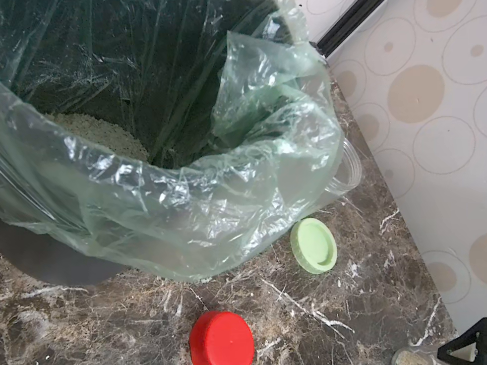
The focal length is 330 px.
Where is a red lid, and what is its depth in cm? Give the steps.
Pixel: (219, 340)
Endpoints: (190, 350), (253, 341)
Span in pixels = √((253 − 190)² + (350 − 341)²) = 64 px
Physical span ≈ 7.2 cm
Depth = focal length × physical span ÷ span in pixels = 330 × 7.2 ÷ 64 = 37.1 cm
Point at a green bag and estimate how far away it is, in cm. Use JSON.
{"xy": [134, 22], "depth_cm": 27.8}
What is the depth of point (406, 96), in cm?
69.3
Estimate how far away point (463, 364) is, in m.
0.392
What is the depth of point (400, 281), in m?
0.591
